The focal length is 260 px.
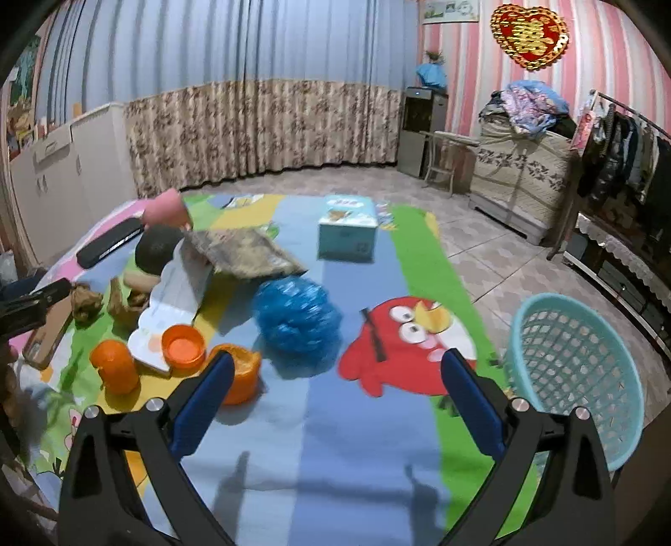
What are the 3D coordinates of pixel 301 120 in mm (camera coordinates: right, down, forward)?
(-338, -1497, 2168)

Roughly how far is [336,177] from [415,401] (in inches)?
95.52

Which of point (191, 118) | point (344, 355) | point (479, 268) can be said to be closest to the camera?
point (344, 355)

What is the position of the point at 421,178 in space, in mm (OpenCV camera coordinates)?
(924, -1052, 2568)

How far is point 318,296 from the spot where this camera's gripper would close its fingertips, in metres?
0.077

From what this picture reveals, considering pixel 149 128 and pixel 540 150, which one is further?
pixel 149 128

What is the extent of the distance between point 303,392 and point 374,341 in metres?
0.079

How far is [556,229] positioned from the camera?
1511 mm

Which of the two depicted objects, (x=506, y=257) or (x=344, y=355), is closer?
(x=344, y=355)

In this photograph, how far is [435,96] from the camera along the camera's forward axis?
2.051 m

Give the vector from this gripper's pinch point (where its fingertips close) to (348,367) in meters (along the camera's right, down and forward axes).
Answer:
(0.009, 0.038, 0.070)

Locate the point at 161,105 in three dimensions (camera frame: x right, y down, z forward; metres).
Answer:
(-1.435, -1.395, 1.408)

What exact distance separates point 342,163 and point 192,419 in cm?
301.8

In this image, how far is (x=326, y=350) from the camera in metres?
0.208

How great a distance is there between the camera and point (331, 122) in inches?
90.94

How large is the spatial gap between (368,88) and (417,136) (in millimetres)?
741

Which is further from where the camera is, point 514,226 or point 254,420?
point 514,226

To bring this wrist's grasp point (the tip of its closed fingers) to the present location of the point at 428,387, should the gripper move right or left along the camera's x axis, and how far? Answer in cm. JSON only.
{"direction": "right", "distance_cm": 7.3}

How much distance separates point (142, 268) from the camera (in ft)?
0.765

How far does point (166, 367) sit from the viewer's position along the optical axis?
0.171 m

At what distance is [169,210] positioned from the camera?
0.319 m

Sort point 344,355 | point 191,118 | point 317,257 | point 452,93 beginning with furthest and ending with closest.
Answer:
1. point 452,93
2. point 191,118
3. point 317,257
4. point 344,355

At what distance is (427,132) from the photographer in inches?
86.77

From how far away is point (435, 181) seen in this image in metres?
2.427

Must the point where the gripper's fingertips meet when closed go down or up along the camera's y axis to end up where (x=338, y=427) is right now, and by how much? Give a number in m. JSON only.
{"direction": "down", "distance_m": 0.067}

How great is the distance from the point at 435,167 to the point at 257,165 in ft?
5.757

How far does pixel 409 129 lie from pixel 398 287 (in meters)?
2.810
